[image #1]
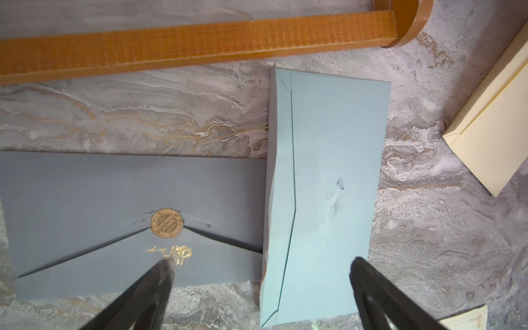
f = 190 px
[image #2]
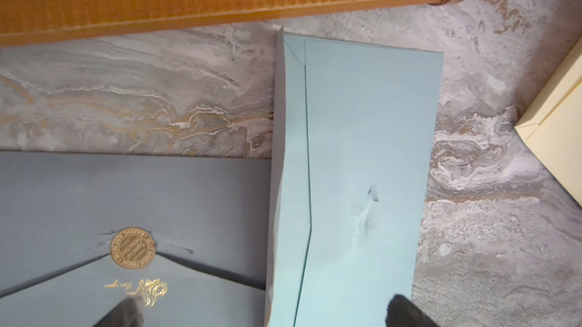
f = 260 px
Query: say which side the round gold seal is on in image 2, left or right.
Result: Left
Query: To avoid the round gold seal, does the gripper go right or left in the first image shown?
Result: Right
